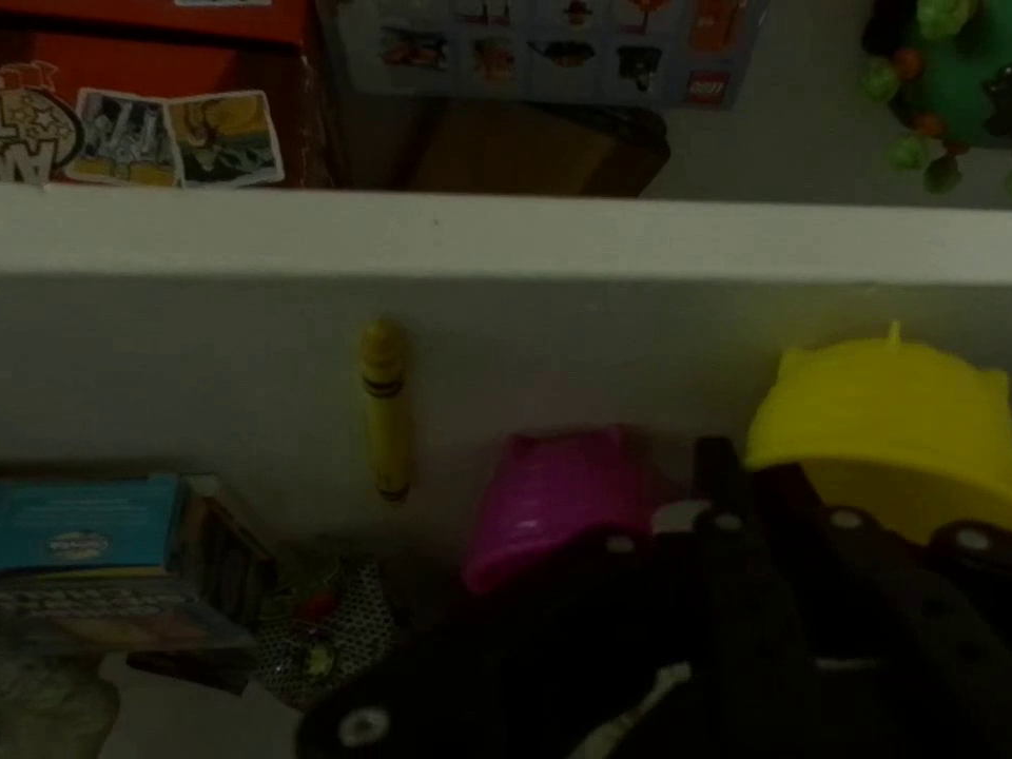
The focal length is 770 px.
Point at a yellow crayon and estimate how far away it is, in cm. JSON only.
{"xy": [384, 354], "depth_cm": 16.1}
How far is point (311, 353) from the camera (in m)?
0.169
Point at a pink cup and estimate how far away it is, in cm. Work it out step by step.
Location: (571, 488)
Edge pixels: (479, 521), (645, 467)
Size in the image = √((645 − 479)² + (521 − 467)²) = 175 px
True size ≈ 4.7 cm
Depth = focal length × true size ÷ size in the image = 770 × 4.7 ÷ 175 = 20.7 cm
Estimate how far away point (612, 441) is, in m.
0.211
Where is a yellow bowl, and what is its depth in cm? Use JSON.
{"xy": [880, 412], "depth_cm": 15.5}
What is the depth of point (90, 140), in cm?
31.4
